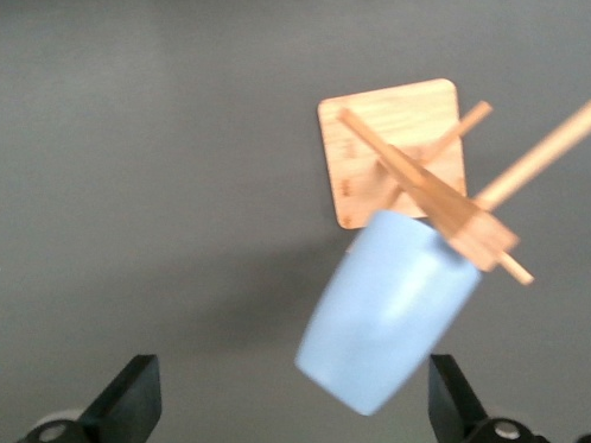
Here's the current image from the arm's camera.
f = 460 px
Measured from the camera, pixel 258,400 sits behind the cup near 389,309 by 40 centimetres.
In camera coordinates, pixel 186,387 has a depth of 65 centimetres.
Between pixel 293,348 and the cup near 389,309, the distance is 40 centimetres.
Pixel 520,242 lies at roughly 58 centimetres from the camera.
